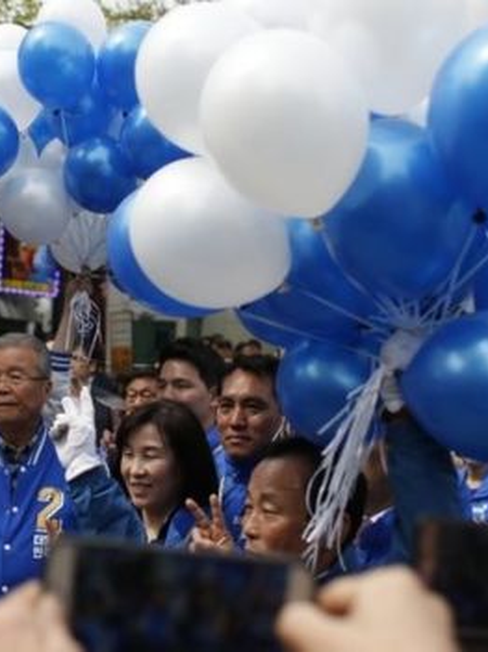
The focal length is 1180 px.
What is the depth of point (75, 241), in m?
5.301
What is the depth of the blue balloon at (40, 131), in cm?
537.9
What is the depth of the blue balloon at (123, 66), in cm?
477.7
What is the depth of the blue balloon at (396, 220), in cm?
220.7
